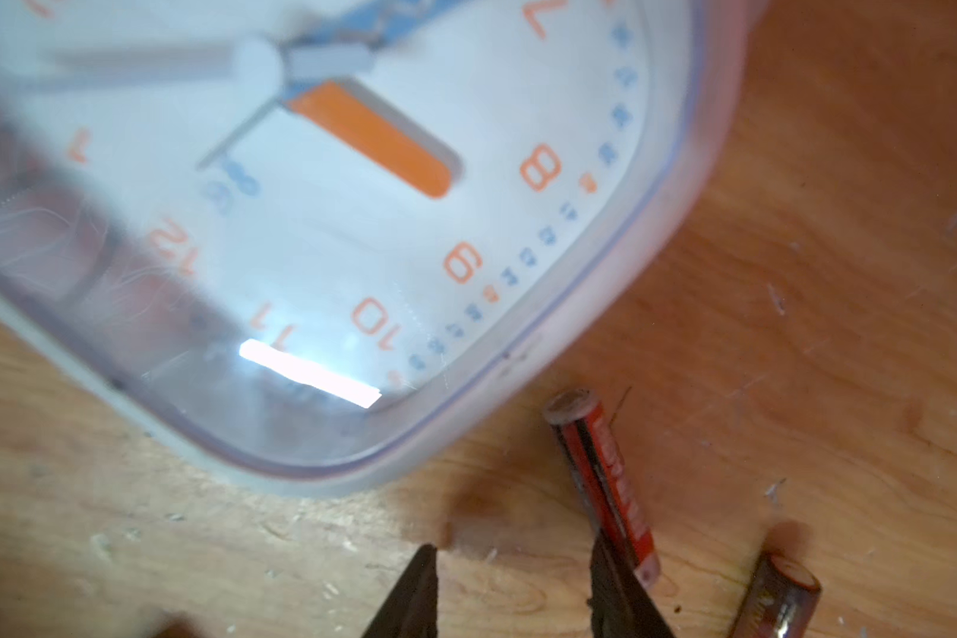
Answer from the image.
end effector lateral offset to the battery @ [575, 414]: right by 1.2 cm
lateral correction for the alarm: left
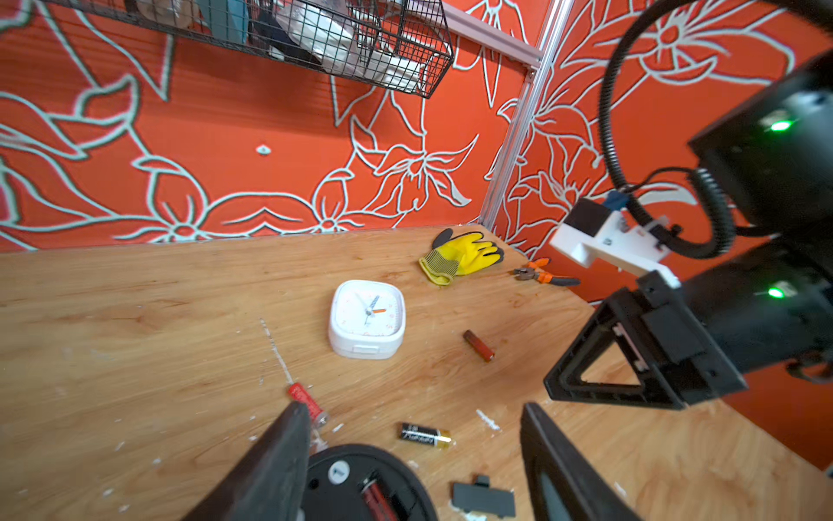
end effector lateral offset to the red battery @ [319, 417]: left by 9.4 cm
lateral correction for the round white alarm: left
